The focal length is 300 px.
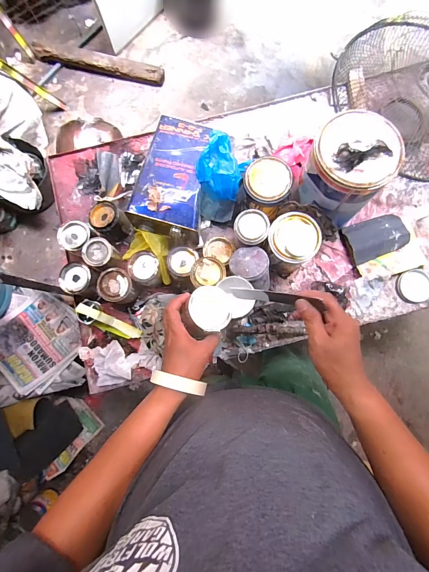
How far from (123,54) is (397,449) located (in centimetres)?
205.8

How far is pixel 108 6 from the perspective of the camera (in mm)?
1455

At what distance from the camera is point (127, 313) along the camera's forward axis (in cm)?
73.4

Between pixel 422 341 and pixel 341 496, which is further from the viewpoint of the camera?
pixel 422 341

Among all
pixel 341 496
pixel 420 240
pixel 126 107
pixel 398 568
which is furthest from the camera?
pixel 126 107

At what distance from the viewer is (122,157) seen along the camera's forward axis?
79.3 cm

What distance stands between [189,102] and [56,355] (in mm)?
1387

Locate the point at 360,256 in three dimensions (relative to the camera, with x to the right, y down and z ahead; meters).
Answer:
(0.344, -0.070, 0.717)

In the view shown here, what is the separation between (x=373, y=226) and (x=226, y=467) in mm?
664

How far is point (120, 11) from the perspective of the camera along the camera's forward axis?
59.33 inches

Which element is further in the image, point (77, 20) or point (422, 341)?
point (77, 20)

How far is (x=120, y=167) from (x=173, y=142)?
0.188 meters

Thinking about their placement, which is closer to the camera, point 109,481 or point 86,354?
point 109,481

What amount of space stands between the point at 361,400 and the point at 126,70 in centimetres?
186.7

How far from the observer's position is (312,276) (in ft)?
2.435

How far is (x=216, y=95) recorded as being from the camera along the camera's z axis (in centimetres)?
160.4

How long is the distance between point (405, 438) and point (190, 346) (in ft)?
0.959

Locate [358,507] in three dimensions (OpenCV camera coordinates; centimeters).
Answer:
(13.4, 20.5, 28.2)

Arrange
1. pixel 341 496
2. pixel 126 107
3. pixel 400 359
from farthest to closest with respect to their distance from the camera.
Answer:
1. pixel 126 107
2. pixel 400 359
3. pixel 341 496

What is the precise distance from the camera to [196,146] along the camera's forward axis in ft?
2.194

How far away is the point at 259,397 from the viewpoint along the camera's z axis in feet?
1.364

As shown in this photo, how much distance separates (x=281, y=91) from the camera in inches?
62.41

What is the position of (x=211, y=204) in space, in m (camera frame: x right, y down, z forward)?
(-0.007, -0.203, 0.759)
